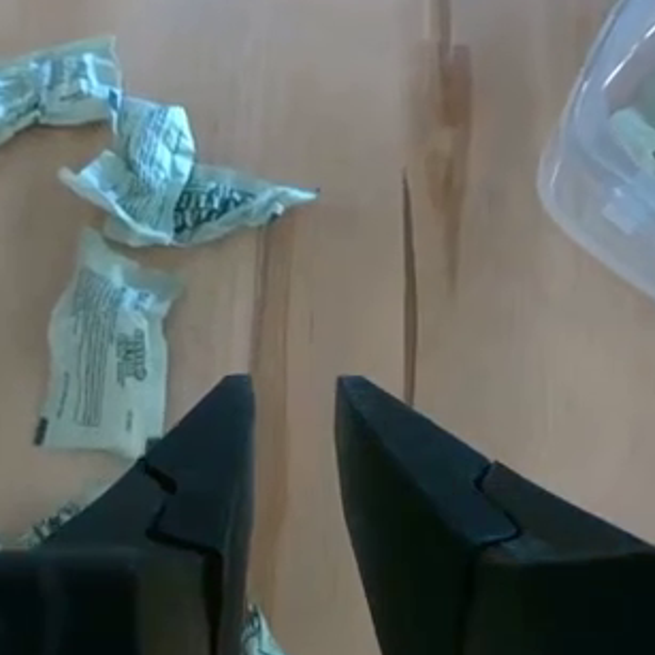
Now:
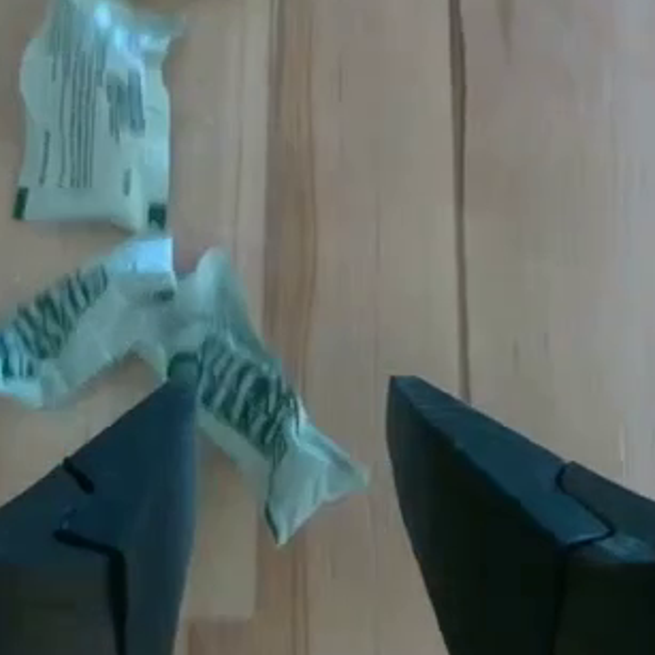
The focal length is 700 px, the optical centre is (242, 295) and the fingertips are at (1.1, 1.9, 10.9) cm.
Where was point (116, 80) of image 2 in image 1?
[124, 337]
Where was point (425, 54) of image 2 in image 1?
[383, 306]
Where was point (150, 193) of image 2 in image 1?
[147, 429]
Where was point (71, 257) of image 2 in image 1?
[79, 483]
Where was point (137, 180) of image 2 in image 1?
[137, 419]
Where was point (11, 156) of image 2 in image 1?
[36, 392]
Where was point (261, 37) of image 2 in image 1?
[247, 293]
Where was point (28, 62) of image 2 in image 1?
[56, 317]
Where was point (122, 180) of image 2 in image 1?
[125, 419]
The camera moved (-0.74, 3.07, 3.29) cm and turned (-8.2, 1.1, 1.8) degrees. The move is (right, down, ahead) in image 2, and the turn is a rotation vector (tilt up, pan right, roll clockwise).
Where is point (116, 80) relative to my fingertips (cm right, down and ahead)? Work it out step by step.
In image 1: (124, 337)
Lens distortion: small
With the camera's turn undone = (124, 337) rotated by (8.2, -1.1, -1.8) degrees = (110, 241)
Shift in y = 241 - 80 = 161 px
Pixels from centre = 241 - 295 = -54 px
Depth = (focal length × move down - pixels from centre × move ahead) / shift = (700 × 3.07 - (-54) × 3.29) / 161 = (2149 - (-177.66)) / 161 = 2326.66 / 161 = 14.5 cm
Right of the camera = (x - centre x) × depth / focal length = (116 - 242) × 14.5 / 700 = -2.6 cm
Down from the camera = (y - centre y) × depth / focal length = (80 - 295) × 14.5 / 700 = -4.5 cm
From the fingertips = (right, down, depth) - fingertips = (-2.6, -4.5, 14.5) - (1.1, 1.9, 10.9) = (-3.7, -6.4, 3.6) cm
Between the fingers? no
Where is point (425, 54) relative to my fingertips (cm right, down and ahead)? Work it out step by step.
In image 1: (383, 306)
Lens distortion: small
With the camera's turn undone = (383, 306) rotated by (8.2, -1.1, -1.8) degrees = (369, 201)
Shift in y = 201 - 54 = 147 px
Pixels from centre = 201 - 295 = -94 px
Depth = (focal length × move down - pixels from centre × move ahead) / shift = (700 × 3.07 - (-94) × 3.29) / 147 = (2149 - (-309.26)) / 147 = 2458.26 / 147 = 16.7 cm
Right of the camera = (x - centre x) × depth / focal length = (425 - 242) × 16.7 / 700 = 4.4 cm
Down from the camera = (y - centre y) × depth / focal length = (54 - 295) × 16.7 / 700 = -5.7 cm
From the fingertips = (right, down, depth) - fingertips = (4.4, -5.7, 16.7) - (1.1, 1.9, 10.9) = (3.3, -7.6, 5.8) cm
Between the fingers? no
